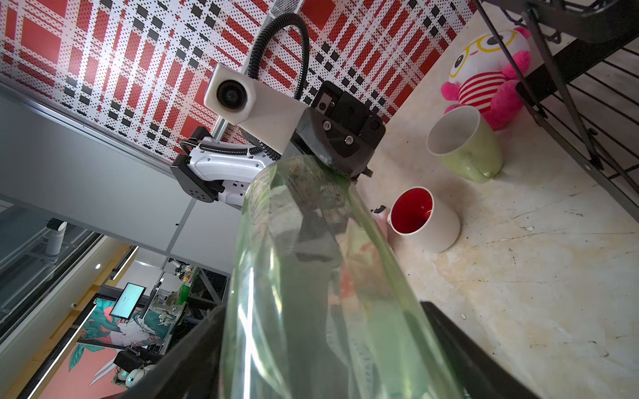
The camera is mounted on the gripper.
If this photo were turned upside down, which would then appear higher in it: the pale green ceramic mug at <473, 135> or the white mug at <411, 208>? Answer: The white mug
Scanning this photo from bottom to top, which of the pale green ceramic mug at <473, 135> or the white mug at <411, 208> do you reach last? Answer: The pale green ceramic mug
